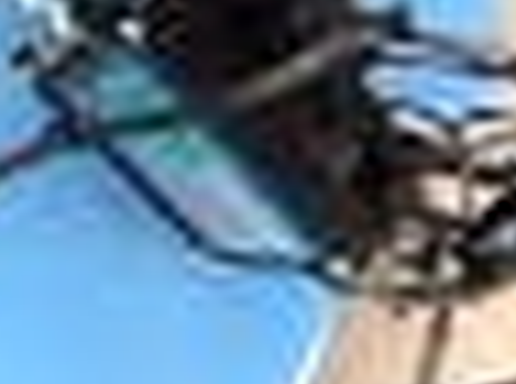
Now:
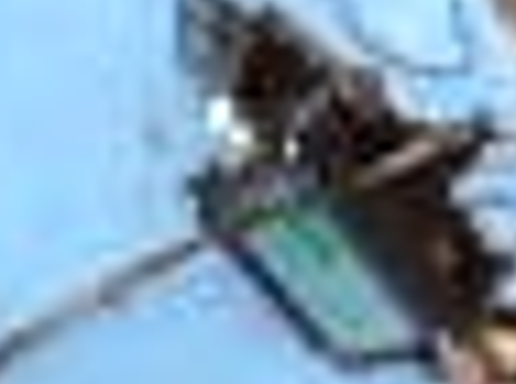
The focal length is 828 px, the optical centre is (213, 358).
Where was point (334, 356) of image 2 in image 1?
[213, 252]
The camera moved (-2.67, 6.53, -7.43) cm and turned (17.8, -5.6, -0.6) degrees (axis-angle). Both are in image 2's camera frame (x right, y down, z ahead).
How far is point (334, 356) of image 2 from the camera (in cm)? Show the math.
In image 1: (213, 252)
Lens distortion: small
With the camera's turn undone = (213, 252) rotated by (-17.8, 5.6, 0.6) degrees = (295, 512)
Disparity in y = 512 - 356 = 156 px
Pixels from centre = 512 - 358 = 154 px
Depth = (focal length * move down - pixels from centre * move ahead) / disparity = (828 * 6.53 - 154 * (-7.43)) / 156 = (5406.84 - (-1144.22)) / 156 = 6551.06 / 156 = 42.0 cm
